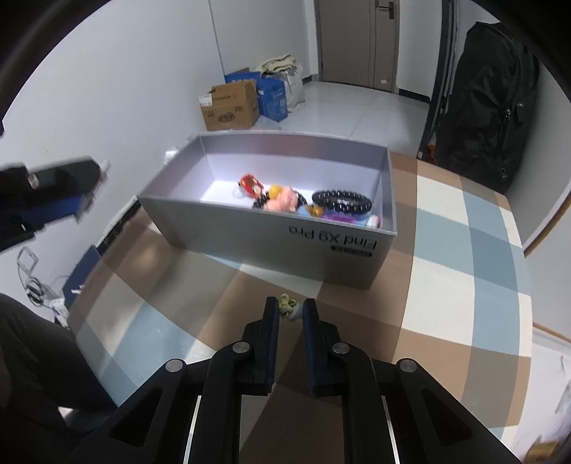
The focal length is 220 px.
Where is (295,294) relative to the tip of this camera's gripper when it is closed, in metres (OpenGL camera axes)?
(0.002, 0.004, -0.022)

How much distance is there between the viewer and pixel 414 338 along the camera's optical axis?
0.123m

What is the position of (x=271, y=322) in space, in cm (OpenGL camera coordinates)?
(-0.9, -3.3, -9.4)

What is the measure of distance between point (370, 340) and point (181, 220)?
0.153 meters

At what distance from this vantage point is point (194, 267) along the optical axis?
17.0 centimetres

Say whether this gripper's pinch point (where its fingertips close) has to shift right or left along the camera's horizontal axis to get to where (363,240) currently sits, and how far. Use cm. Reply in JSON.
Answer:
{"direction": "right", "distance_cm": 3.6}

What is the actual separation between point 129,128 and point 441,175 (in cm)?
106.2

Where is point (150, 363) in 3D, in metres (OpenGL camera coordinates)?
(-0.104, -0.085, -0.122)

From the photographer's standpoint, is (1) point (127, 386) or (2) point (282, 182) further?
(2) point (282, 182)

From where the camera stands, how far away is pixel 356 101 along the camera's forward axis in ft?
4.759

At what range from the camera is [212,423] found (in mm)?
43

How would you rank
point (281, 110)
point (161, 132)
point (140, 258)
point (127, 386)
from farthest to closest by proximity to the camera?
point (281, 110)
point (161, 132)
point (140, 258)
point (127, 386)

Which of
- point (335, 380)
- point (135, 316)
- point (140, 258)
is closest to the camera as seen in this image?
point (335, 380)

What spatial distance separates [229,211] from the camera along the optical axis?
120 mm

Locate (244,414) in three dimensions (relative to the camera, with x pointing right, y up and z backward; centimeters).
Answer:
(-2.9, -10.1, -10.4)

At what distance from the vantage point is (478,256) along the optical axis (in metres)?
0.151

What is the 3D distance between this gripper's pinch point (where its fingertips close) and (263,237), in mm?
46

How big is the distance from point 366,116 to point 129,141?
1416mm

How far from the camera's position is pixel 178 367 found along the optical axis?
0.063m

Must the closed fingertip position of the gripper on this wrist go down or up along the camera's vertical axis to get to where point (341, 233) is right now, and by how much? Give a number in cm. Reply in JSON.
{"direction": "up", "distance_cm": 4.4}

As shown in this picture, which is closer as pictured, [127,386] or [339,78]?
[127,386]

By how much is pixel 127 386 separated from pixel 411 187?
32.6 cm

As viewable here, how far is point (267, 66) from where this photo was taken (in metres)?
1.006

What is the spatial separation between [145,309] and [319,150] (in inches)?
7.82

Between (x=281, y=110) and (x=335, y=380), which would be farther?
(x=281, y=110)

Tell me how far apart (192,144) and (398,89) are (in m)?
2.387

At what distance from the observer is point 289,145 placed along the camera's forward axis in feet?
0.582
